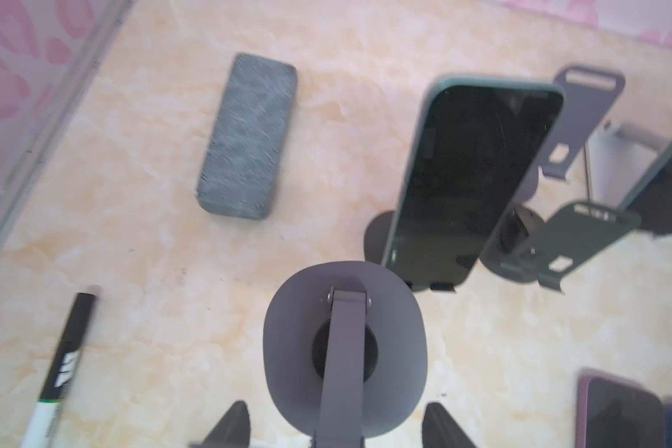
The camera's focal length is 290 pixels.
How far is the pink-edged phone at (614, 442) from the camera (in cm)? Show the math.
True size ≈ 7.9 cm
Opposite edges: (575, 442), (664, 444)
Apparent size = √((664 - 575)² + (444 - 442)²) = 89 px
Distance from the camera = focal length × true size / apparent size = 290 × 7.9 / 89 = 25.7 cm
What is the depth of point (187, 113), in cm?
31.3
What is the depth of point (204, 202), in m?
0.26
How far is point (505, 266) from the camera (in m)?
0.26
